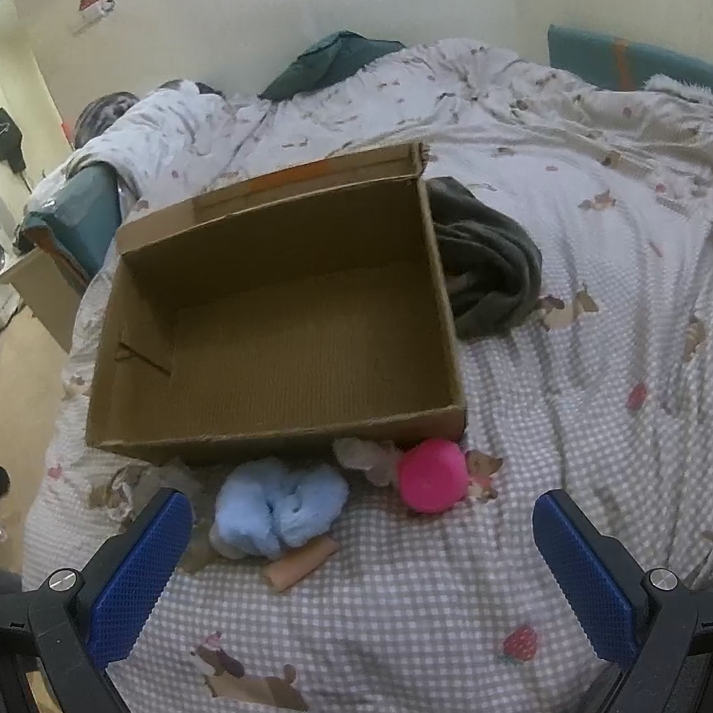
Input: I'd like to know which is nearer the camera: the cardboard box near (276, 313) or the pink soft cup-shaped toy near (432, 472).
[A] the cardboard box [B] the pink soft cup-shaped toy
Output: B
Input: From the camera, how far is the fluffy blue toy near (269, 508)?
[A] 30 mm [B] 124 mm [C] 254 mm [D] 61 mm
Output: C
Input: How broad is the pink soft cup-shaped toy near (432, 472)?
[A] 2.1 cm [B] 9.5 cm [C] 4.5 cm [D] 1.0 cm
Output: C
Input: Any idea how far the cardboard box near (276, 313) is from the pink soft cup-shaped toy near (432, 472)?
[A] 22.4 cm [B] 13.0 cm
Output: A
